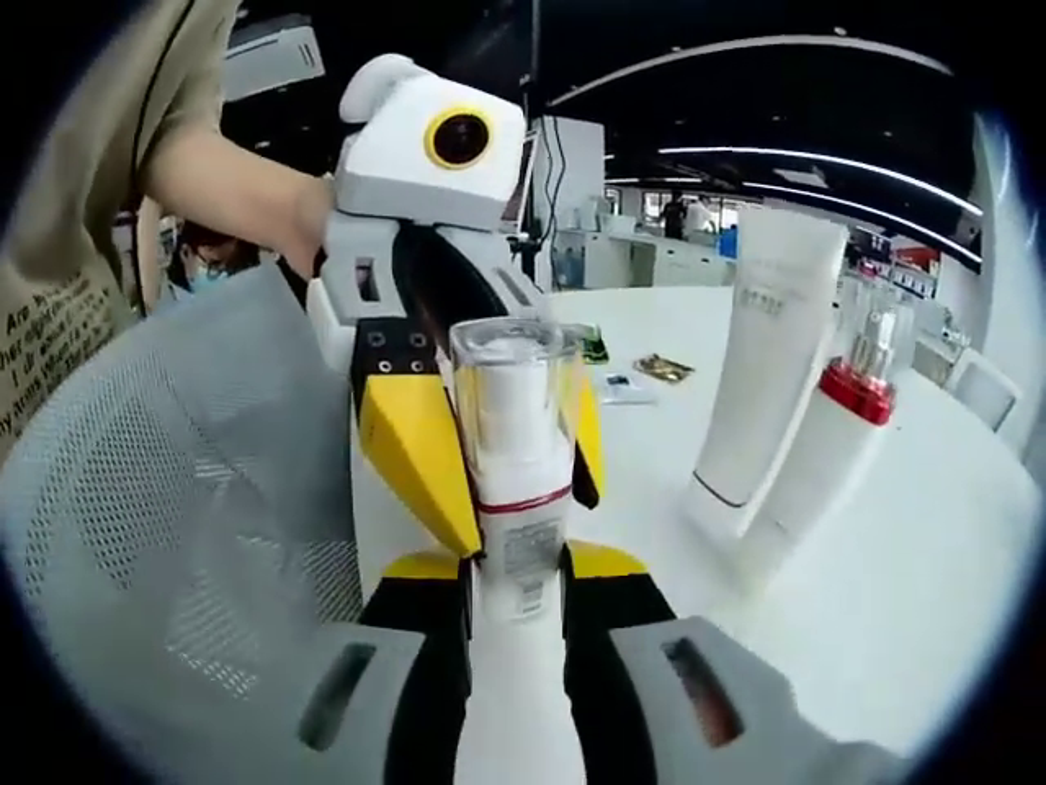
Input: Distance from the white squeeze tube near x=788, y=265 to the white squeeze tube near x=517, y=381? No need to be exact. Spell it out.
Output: One hundred forty millimetres
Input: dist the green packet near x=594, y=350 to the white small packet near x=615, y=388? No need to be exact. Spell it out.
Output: One hundred one millimetres
